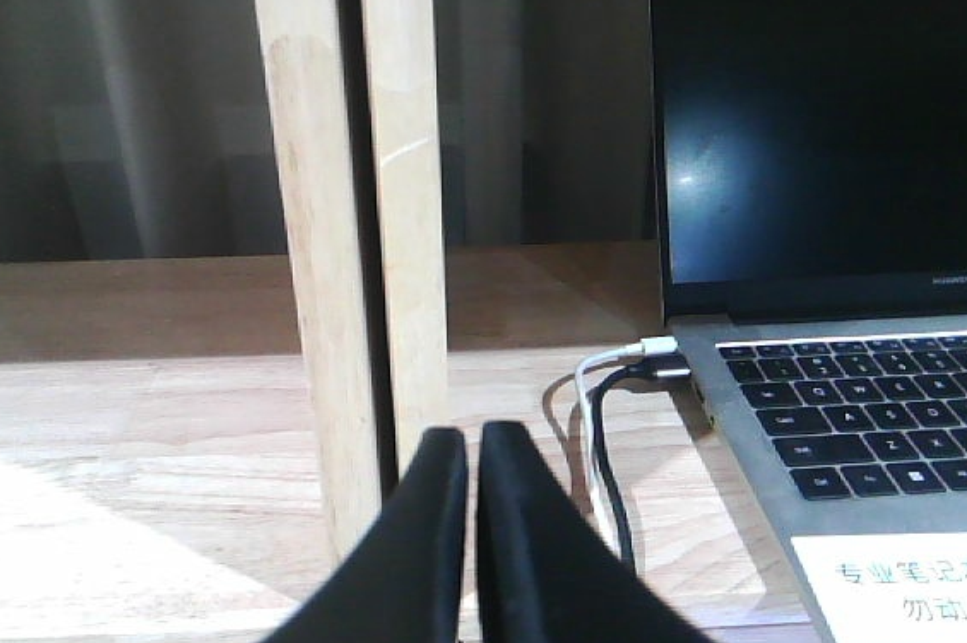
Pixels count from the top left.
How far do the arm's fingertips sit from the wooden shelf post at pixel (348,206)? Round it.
Around 13 cm.
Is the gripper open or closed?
The gripper is nearly closed, with a narrow gap between its fingers.
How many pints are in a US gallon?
8 pints
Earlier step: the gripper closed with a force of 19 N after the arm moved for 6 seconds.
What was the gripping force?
19 N
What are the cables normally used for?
Carrying power or data
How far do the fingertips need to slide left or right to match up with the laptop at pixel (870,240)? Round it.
22 cm right.
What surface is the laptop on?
A light wooden tabletop
